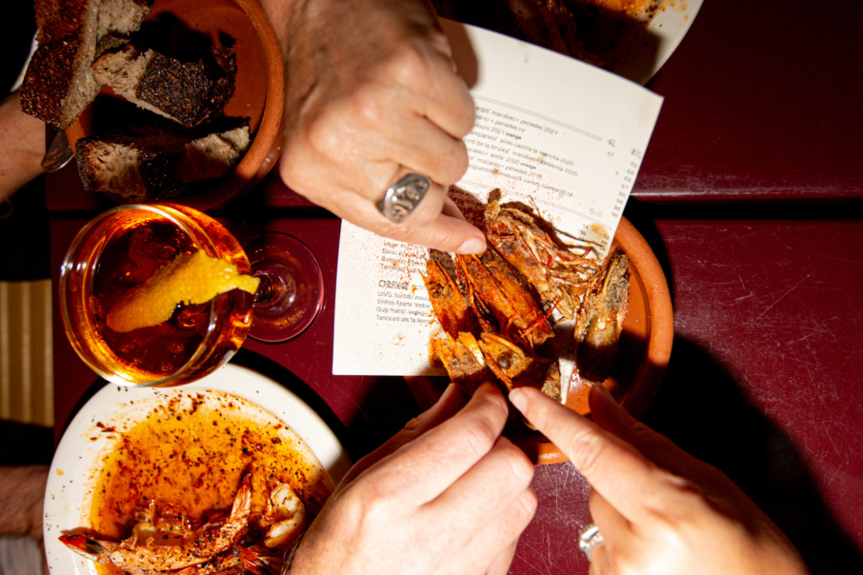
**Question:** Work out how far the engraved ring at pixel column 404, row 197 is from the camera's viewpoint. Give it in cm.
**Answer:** 21.6 cm, roughly.

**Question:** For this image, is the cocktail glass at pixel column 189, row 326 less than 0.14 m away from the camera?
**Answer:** no

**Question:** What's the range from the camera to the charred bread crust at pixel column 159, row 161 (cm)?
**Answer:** Roughly 28.5 cm from the viewpoint.

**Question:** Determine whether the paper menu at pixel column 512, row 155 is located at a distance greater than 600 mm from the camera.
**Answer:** no

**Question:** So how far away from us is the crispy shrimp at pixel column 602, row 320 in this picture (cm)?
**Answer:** The camera is 29.2 cm from the crispy shrimp at pixel column 602, row 320.

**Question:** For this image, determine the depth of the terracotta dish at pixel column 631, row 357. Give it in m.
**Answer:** Looks like 0.293 m.

